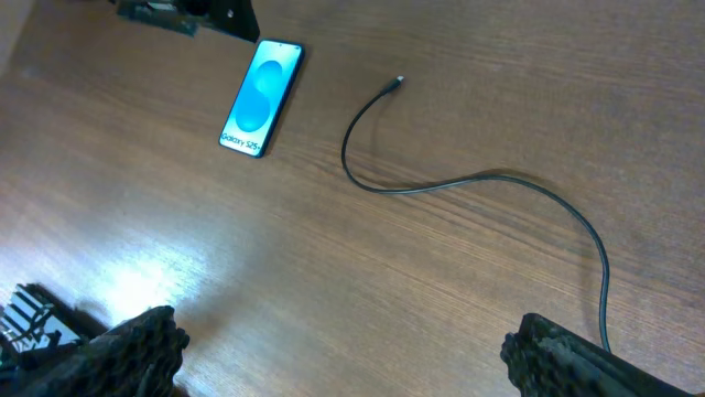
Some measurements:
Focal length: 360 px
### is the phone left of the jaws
yes

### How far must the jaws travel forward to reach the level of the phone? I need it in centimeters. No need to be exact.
40 centimeters

